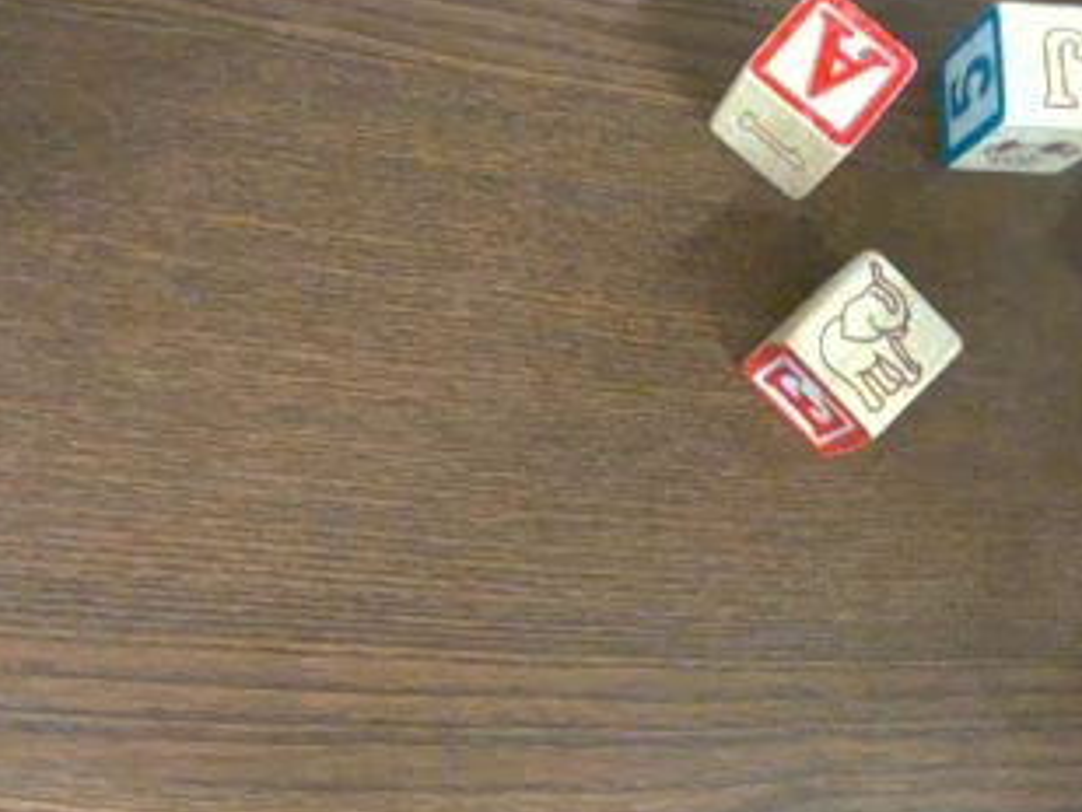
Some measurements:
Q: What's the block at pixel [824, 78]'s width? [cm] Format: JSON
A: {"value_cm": 4.0}
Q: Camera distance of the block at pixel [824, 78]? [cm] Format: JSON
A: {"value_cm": 25.2}
